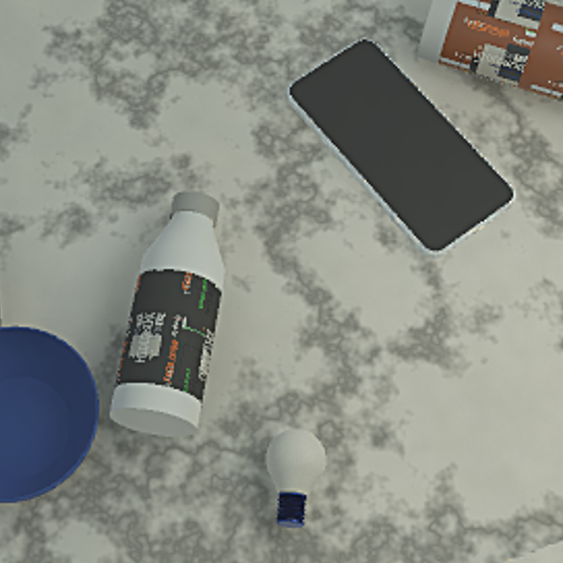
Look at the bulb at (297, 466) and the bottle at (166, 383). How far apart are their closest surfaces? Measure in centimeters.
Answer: 4.3 centimeters
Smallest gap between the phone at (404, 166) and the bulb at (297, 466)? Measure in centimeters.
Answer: 14.5 centimeters
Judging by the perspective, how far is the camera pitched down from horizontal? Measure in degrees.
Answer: 67 deg
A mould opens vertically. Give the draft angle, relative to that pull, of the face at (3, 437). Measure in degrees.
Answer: 90 deg
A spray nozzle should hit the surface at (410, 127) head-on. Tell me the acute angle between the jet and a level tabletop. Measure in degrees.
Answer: 90 deg
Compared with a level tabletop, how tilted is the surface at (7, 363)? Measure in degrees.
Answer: 45 deg
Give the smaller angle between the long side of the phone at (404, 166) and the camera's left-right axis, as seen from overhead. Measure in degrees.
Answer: 53 deg
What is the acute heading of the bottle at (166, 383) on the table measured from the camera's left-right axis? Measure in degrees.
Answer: 82 deg
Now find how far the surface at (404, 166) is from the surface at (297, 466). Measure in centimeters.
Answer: 22.1 centimeters
